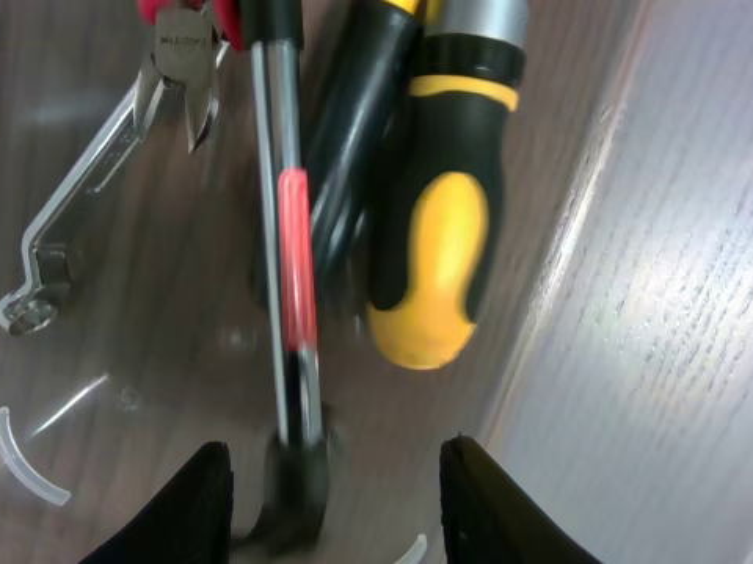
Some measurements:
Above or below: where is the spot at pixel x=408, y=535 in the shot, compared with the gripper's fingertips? In the shot, the spot at pixel x=408, y=535 is below the gripper's fingertips.
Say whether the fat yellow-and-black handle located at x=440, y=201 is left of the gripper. no
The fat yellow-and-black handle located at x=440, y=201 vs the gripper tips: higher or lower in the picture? The fat yellow-and-black handle located at x=440, y=201 is higher in the picture.
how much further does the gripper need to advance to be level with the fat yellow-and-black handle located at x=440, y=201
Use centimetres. 3.1 centimetres forward.
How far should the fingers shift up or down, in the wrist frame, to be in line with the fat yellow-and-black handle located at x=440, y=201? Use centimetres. Offset is 4.1 centimetres up.
